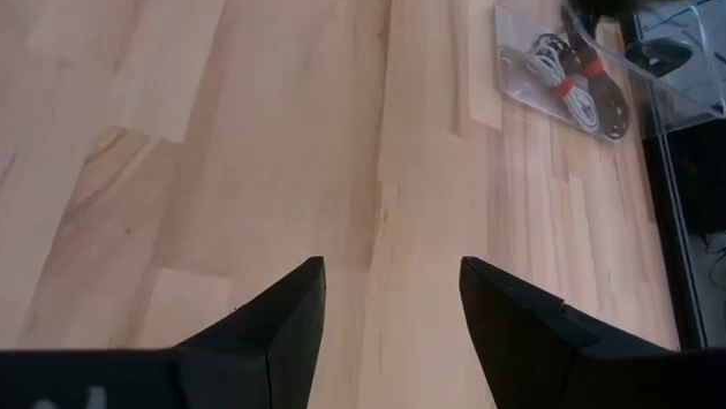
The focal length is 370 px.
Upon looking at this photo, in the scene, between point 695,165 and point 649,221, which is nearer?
point 649,221

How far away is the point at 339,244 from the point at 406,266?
0.057 meters

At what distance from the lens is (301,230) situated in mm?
256

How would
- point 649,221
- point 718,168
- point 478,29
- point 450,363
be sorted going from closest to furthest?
point 450,363 < point 478,29 < point 649,221 < point 718,168

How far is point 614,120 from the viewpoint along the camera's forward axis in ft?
1.487

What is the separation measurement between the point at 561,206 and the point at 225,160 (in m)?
0.332

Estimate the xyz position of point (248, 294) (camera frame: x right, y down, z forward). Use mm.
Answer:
(-71, 56, 230)

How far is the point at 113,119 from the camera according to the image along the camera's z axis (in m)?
0.224

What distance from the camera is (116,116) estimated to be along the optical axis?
226mm

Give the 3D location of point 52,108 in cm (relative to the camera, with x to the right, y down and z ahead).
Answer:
(-17.8, -5.5, 21.2)

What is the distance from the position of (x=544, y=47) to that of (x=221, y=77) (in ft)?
1.242

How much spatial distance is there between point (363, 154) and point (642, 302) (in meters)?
0.355

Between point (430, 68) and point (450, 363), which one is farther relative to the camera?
point (430, 68)

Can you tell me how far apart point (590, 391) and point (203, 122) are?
25.2 cm

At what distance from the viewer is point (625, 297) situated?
0.391 metres

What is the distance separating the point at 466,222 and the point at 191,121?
22.9 cm

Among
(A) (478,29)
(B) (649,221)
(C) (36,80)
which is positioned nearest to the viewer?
(C) (36,80)

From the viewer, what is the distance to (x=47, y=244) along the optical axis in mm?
194

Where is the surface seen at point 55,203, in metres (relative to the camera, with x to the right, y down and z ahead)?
(-0.167, -0.001, 0.200)

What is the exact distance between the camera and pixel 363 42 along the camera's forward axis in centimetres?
32.9

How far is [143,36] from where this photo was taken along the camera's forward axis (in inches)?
9.70

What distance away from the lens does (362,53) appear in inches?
12.79

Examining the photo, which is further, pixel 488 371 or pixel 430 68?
pixel 430 68
